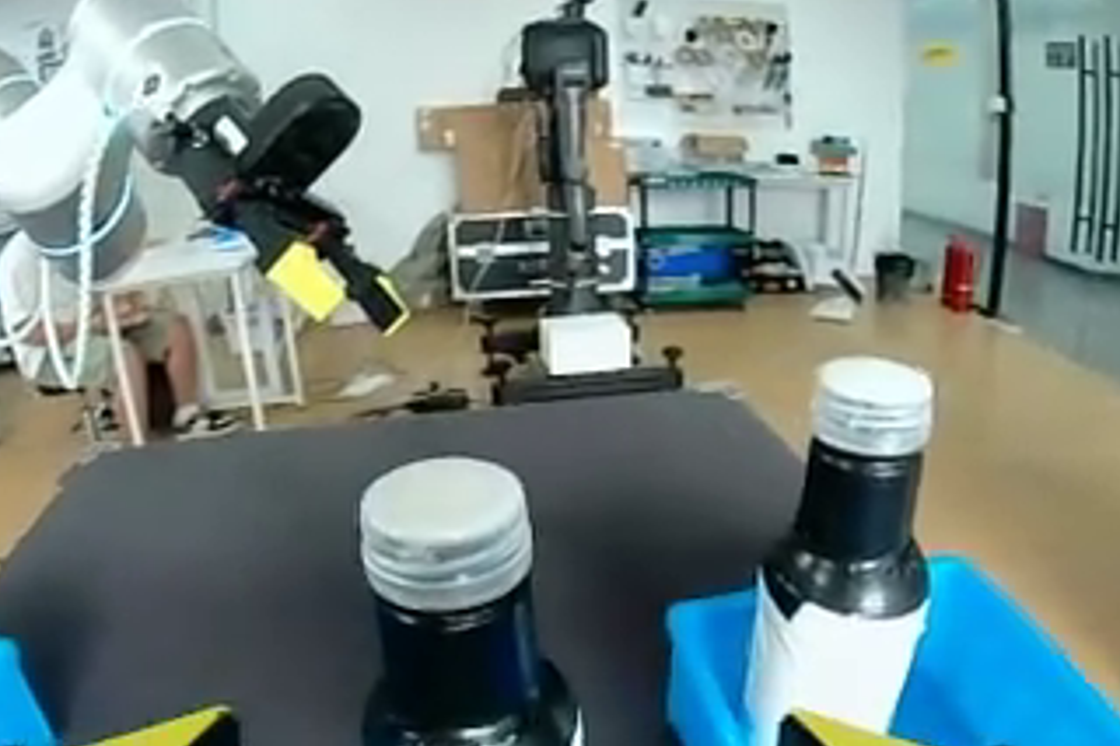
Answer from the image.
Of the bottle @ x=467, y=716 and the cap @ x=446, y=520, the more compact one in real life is the cap.
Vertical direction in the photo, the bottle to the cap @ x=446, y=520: up.
